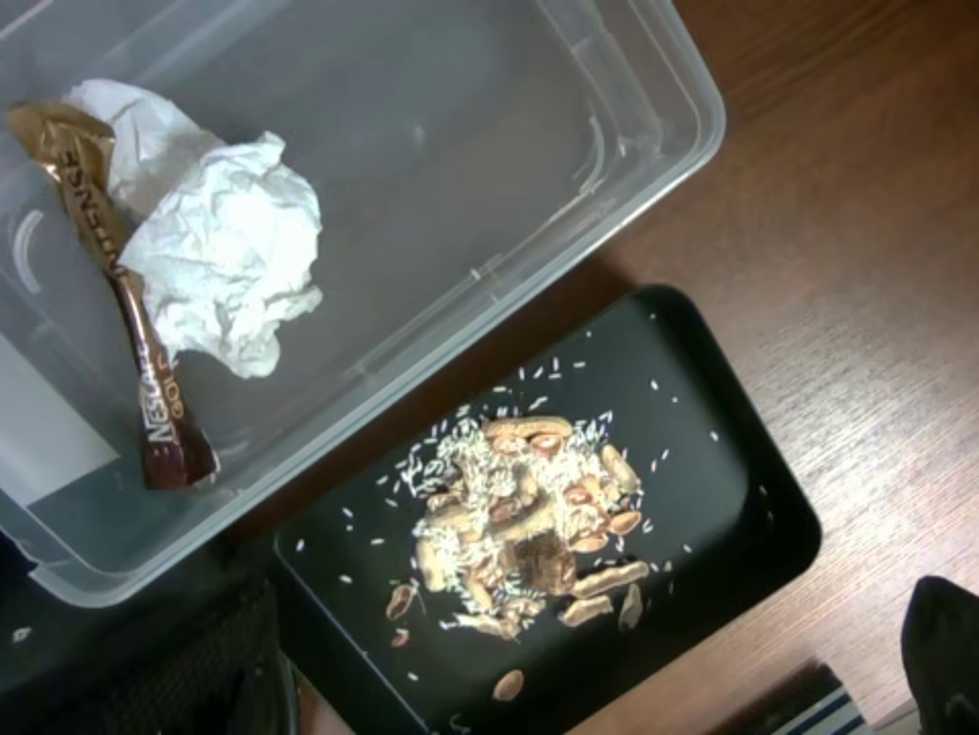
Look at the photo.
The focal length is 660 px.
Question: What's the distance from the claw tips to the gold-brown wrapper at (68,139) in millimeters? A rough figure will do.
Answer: roughly 302 millimeters

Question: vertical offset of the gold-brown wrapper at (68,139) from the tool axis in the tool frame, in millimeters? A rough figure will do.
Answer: 44 millimeters up

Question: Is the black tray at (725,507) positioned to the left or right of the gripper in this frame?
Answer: right

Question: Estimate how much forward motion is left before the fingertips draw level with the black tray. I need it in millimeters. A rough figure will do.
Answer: roughly 255 millimeters

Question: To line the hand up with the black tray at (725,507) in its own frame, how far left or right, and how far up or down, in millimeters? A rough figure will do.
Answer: 82 millimeters right, then 171 millimeters down

